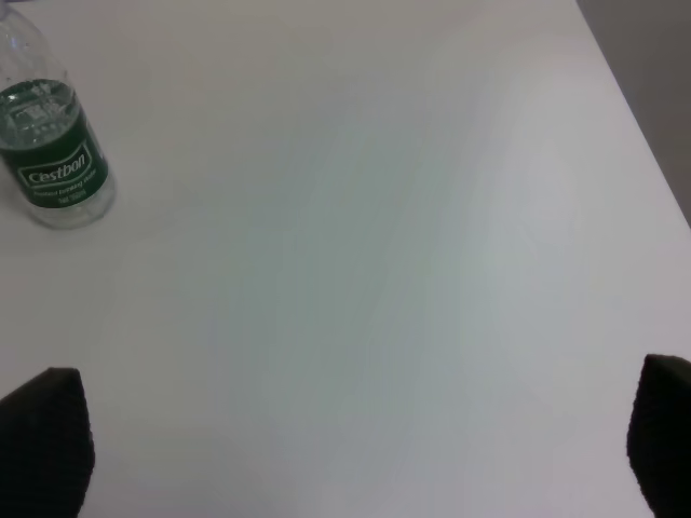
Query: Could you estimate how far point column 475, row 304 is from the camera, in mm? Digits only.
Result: 310
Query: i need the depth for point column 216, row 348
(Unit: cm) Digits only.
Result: 29.1
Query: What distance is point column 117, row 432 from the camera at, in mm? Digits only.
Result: 266
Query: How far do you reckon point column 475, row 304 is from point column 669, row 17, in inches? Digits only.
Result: 18.7
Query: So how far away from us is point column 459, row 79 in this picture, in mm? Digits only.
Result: 413
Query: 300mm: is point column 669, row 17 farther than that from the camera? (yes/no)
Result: Yes.
